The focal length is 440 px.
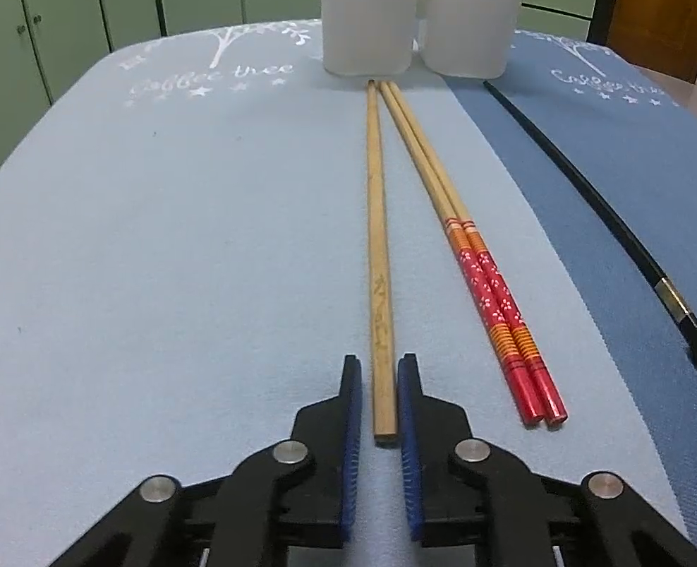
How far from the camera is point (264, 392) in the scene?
12.8 centimetres

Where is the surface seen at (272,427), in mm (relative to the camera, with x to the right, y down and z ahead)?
(-22, 42, 120)

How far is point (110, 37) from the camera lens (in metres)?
1.428

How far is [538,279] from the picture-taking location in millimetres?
156

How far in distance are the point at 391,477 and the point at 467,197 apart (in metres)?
0.129

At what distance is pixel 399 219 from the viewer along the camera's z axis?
180 mm

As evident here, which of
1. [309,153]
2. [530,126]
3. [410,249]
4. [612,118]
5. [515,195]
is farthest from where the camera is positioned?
[612,118]

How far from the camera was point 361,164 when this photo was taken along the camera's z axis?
20.6cm

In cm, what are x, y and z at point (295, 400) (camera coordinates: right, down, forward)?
(-1.6, 3.5, 12.6)

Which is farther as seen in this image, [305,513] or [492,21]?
[492,21]

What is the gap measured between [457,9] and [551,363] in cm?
24.8

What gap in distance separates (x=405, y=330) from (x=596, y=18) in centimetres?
198.6

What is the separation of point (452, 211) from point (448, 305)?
1.86 inches

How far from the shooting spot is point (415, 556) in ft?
0.310

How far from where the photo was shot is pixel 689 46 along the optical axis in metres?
1.690

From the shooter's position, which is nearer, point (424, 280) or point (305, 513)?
point (305, 513)

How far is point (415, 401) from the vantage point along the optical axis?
3.85 inches

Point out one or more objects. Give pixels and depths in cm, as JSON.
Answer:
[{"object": "plain wooden chopstick", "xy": [378, 229], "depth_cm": 17.0}, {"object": "light blue mat", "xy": [130, 236], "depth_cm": 17.5}]
